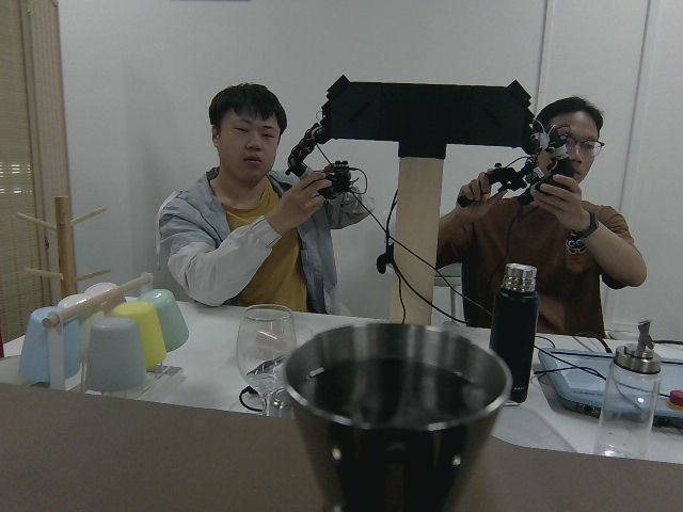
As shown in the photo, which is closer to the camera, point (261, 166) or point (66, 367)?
point (66, 367)

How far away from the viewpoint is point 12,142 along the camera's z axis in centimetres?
158.7

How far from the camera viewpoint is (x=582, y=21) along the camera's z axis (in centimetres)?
215.0

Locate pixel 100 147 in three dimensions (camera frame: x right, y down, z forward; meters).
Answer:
(-1.197, -0.552, 2.461)

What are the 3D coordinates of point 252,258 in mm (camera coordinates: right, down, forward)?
(-210, 0, 1160)

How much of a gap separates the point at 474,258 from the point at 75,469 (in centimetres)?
133.0

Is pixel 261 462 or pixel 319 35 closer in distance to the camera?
pixel 261 462

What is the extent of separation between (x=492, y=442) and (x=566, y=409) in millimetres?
374

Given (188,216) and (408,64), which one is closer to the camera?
(188,216)

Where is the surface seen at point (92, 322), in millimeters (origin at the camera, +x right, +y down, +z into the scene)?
(-348, 89, 692)

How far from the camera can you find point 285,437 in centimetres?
50.0

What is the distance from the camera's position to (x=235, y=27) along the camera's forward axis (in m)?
2.295

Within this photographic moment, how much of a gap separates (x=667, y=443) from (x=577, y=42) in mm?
1982

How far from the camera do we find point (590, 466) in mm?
475

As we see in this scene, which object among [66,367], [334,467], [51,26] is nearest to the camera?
[334,467]

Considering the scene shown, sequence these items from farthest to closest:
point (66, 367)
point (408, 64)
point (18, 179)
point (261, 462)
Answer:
1. point (408, 64)
2. point (18, 179)
3. point (66, 367)
4. point (261, 462)

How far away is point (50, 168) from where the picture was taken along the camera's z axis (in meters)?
1.793

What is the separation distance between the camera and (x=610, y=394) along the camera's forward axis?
628mm

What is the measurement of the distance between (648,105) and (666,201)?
0.439 meters

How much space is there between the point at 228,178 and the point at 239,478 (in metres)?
0.989

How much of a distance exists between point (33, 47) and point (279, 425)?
5.625ft

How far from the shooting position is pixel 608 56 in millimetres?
2164

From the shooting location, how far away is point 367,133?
1061mm
